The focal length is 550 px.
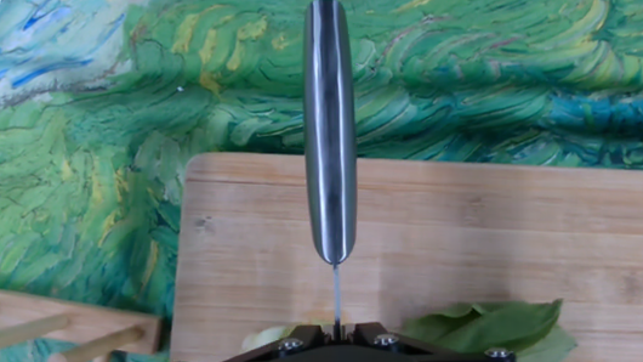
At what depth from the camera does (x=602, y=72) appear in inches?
14.96

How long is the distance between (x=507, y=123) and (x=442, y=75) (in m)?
0.052

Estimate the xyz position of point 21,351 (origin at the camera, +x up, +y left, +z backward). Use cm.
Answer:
(-10.0, 17.5, -35.3)

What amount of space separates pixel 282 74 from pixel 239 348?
0.165m

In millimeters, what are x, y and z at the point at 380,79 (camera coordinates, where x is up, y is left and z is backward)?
(64, -34, -370)

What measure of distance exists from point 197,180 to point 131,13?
12.1 centimetres

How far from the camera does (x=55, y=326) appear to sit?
0.325 metres

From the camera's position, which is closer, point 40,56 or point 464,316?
point 464,316

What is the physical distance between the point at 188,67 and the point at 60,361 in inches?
7.71

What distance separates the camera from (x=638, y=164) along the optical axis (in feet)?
1.160

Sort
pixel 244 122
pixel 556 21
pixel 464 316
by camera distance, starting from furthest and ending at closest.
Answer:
pixel 556 21, pixel 244 122, pixel 464 316

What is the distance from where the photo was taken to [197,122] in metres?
0.363

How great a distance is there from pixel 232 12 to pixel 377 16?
0.306ft

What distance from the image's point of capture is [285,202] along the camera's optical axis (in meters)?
0.339

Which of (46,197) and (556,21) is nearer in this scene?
(46,197)

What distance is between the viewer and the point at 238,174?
0.343 metres

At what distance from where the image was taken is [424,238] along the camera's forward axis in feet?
1.095

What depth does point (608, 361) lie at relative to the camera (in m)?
0.321

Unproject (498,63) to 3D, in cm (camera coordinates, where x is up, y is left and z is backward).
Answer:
(7.5, -11.1, -38.1)

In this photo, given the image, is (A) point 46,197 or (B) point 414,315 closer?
(B) point 414,315

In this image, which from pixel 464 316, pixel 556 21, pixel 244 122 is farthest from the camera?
pixel 556 21

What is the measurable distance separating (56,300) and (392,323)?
0.625 feet

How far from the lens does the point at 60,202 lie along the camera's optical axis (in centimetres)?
36.2
